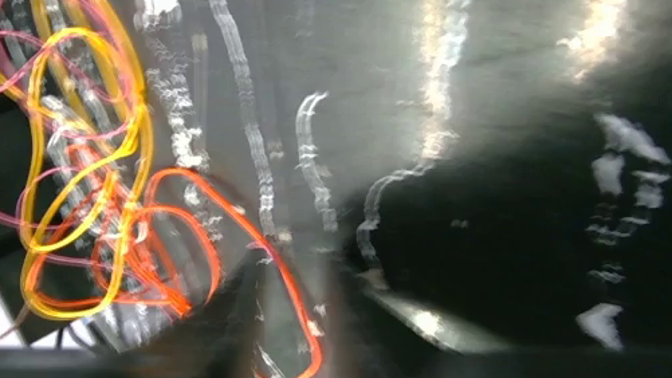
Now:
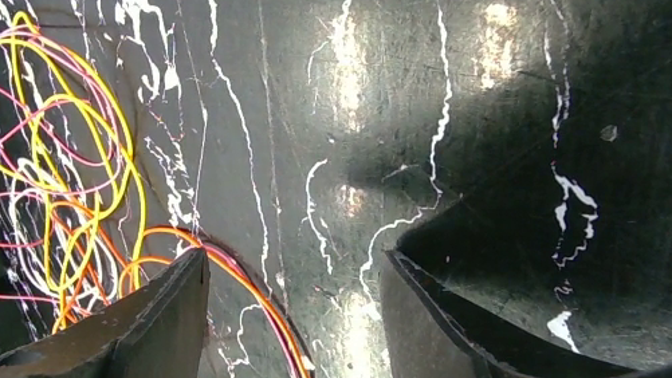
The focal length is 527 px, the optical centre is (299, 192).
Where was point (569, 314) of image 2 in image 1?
[616, 306]
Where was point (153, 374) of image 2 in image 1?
on the gripper
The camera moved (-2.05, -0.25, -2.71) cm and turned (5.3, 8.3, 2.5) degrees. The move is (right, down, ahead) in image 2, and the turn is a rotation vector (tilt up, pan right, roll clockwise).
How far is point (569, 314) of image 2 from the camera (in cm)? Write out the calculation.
Same point in image 1: (616, 306)
Lens distortion: small
With the camera's turn undone = (616, 306) rotated by (-5.3, -8.3, -2.5) degrees = (531, 336)
Shift in x = 531 - 569 = -38 px
Pixels from centre = 531 - 299 = 232 px
Depth = (focal length × move right - pixels from centre × move ahead) / shift = (527 × (-2.05) - 232 × (-2.71)) / (-38) = (-1080.35 - (-628.72)) / (-38) = -451.63 / (-38) = 11.9 cm
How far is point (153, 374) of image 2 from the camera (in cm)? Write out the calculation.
Same point in image 1: it moves with the camera, so can't triangulate
Estimated depth ≈ 9.3 cm
